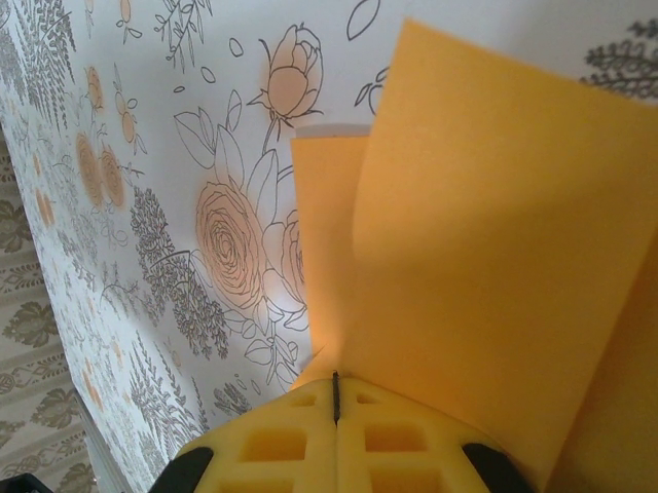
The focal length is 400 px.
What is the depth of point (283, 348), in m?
0.11
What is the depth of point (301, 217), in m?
0.09
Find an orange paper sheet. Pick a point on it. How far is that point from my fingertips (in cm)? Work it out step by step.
Where the fingertips would meet: at (337, 398), depth ≈ 9.3 cm
Orange paper sheet: at (501, 226), depth ≈ 5.6 cm
Ahead = object depth − fingertip depth = 5.6 − 9.3 = -3.7 cm
Right of the fingertips ≈ 2.2 cm
Down from the fingertips ≈ -3.8 cm
Distance = √(ahead² + right² + down²) = √((-3.7)² + 2.2² + (-3.8)²) = 5.7 cm
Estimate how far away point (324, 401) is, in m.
0.08
